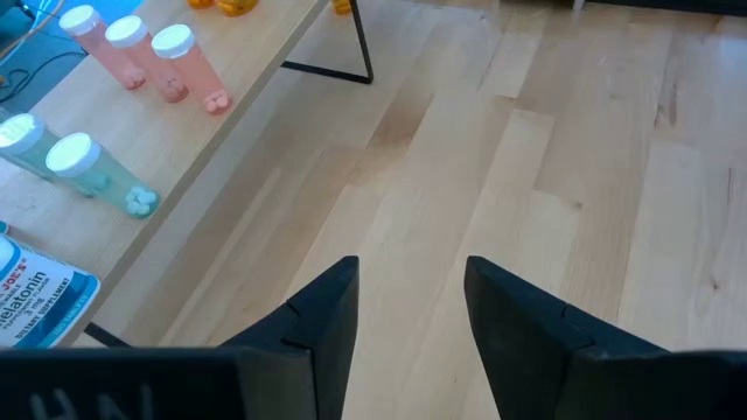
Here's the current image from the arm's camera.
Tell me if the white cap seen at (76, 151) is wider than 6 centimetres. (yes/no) No.
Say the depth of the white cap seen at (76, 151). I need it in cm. 20.8 centimetres.
